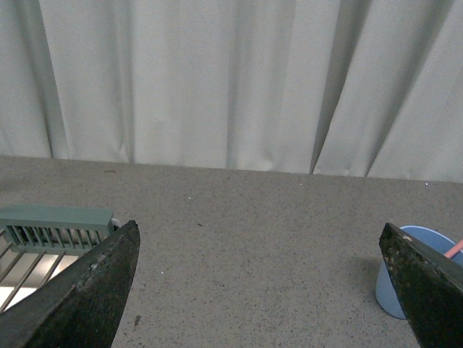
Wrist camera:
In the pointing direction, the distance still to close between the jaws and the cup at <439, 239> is 7 inches.
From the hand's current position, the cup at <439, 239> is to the right.
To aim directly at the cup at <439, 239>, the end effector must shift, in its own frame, down.
